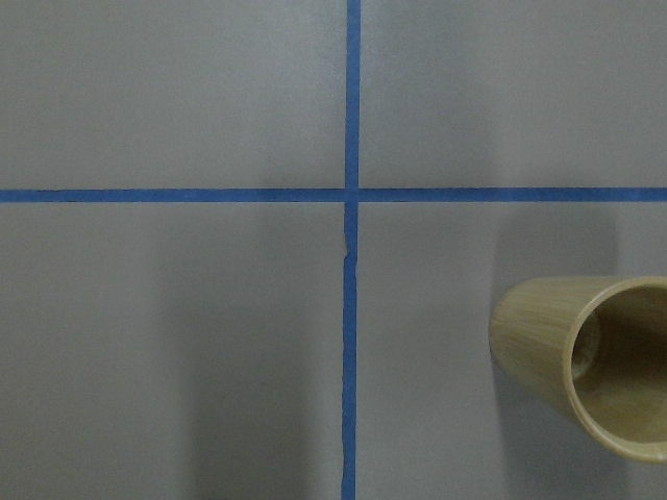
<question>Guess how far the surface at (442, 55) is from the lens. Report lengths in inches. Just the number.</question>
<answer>13.9</answer>
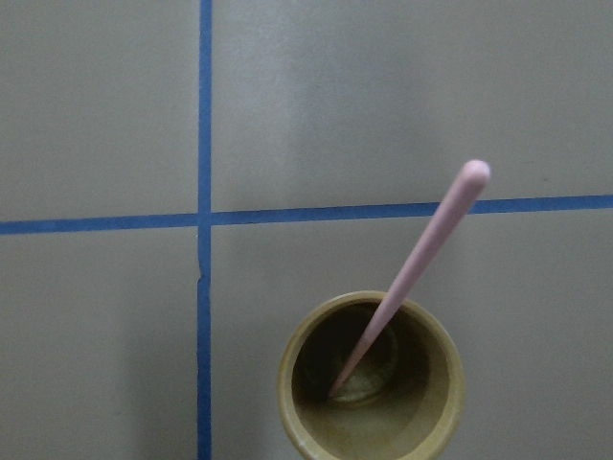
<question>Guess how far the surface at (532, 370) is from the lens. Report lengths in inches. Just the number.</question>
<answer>12.6</answer>
